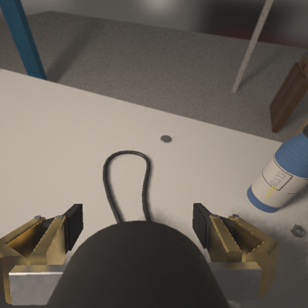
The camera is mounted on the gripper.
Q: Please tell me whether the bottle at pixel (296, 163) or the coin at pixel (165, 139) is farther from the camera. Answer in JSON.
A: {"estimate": "coin"}
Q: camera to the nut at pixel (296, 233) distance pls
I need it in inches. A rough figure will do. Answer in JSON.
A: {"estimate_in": 9}
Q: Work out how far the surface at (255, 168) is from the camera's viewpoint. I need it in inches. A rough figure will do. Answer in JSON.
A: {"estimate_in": 12}
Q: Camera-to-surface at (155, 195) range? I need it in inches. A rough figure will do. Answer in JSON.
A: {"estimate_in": 10}
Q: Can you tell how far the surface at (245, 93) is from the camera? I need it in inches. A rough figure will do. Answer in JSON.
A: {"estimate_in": 86}
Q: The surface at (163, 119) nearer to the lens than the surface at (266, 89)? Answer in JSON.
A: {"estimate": true}
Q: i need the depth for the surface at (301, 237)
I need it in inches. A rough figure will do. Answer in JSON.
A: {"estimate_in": 9}
